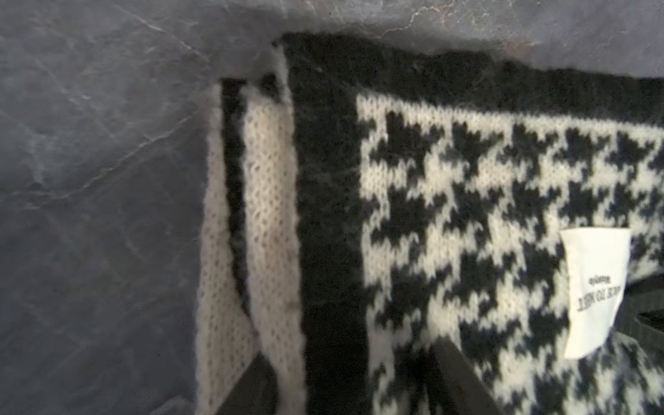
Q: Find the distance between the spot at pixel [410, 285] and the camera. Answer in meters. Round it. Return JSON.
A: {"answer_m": 0.11}
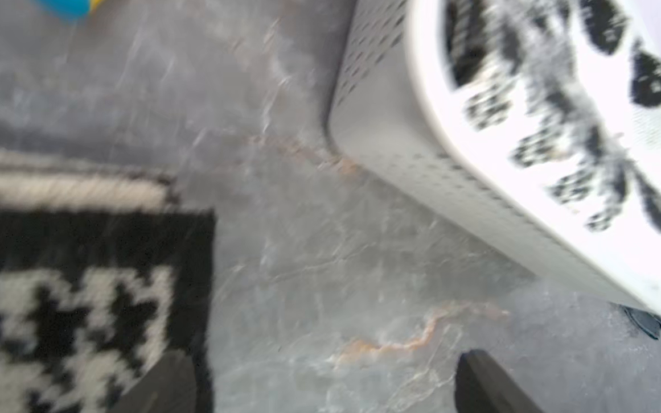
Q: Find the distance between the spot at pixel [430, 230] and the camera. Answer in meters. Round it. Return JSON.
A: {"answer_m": 0.28}
